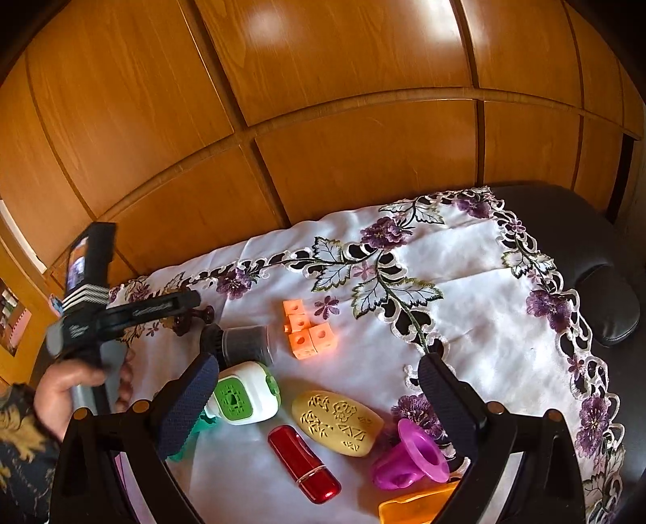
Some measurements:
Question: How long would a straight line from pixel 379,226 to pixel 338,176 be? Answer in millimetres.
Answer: 123

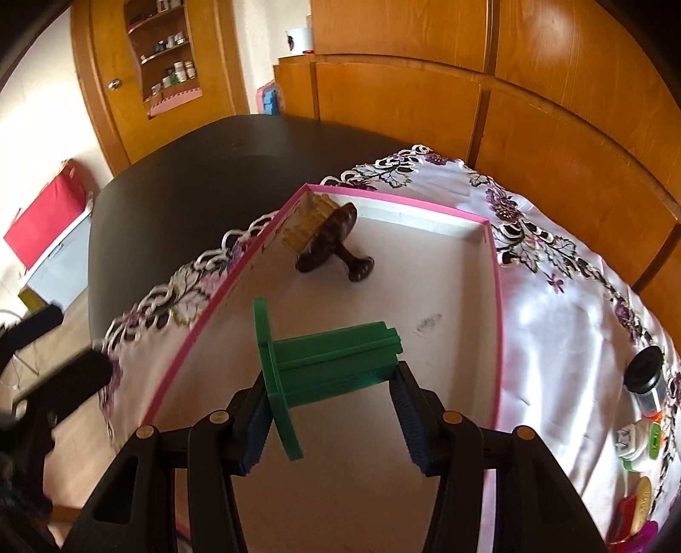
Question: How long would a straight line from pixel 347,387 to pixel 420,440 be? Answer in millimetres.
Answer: 42

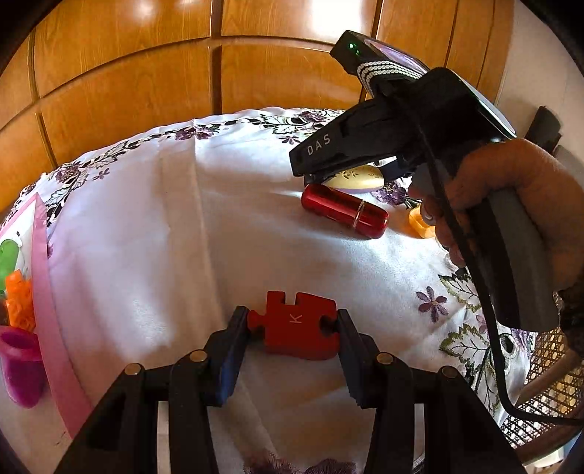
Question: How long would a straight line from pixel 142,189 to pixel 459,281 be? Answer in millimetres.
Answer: 311

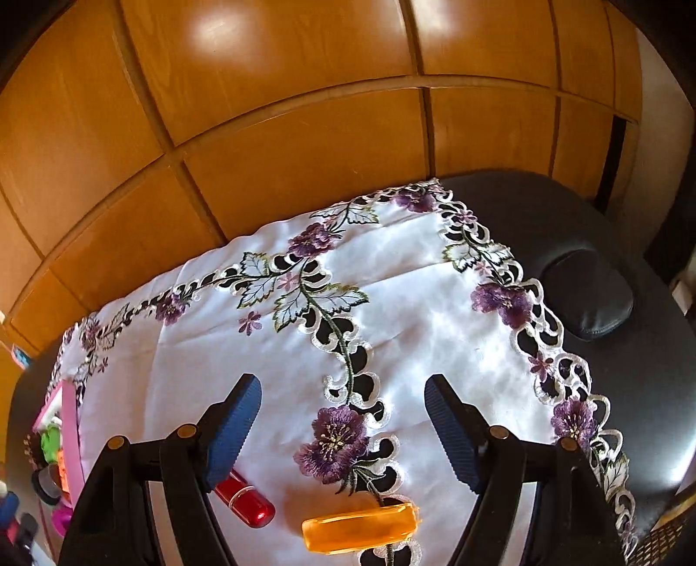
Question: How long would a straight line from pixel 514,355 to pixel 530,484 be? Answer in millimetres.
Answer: 109

